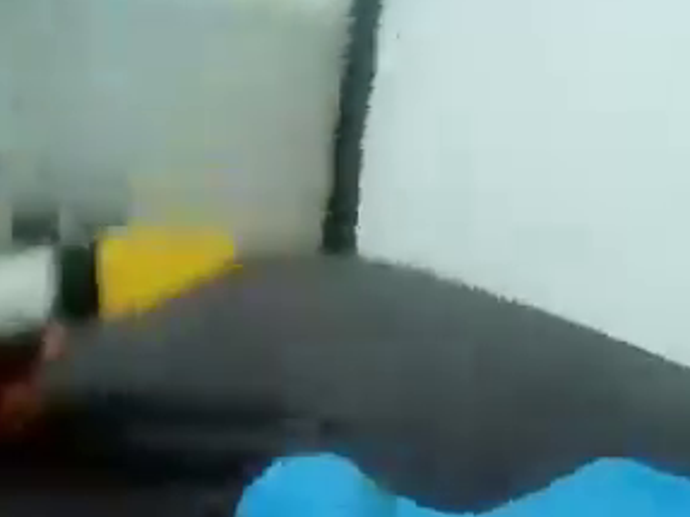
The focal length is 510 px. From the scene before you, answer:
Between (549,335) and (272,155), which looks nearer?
(549,335)

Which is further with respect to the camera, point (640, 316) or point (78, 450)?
point (640, 316)

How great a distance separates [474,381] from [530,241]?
39.7cm

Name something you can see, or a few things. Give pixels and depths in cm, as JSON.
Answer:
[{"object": "dark tabletop", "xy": [551, 393], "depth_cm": 33.9}]

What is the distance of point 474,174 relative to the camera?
0.77 meters

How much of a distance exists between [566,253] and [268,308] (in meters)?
0.40

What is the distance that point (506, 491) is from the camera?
0.670ft

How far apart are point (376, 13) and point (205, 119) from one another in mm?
402

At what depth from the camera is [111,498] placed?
6.86 inches

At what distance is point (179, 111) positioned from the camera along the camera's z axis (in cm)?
84.8

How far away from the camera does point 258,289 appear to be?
0.61 metres

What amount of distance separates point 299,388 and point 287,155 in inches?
28.77

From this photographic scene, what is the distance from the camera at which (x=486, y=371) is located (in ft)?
1.23

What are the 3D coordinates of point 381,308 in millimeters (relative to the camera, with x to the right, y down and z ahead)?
(39, 55, 553)

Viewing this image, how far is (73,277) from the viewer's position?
0.17 m

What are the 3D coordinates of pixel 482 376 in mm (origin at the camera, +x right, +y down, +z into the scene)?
(103, 86, 363)

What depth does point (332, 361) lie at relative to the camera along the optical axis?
36.7 cm

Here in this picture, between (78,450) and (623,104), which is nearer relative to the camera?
(78,450)
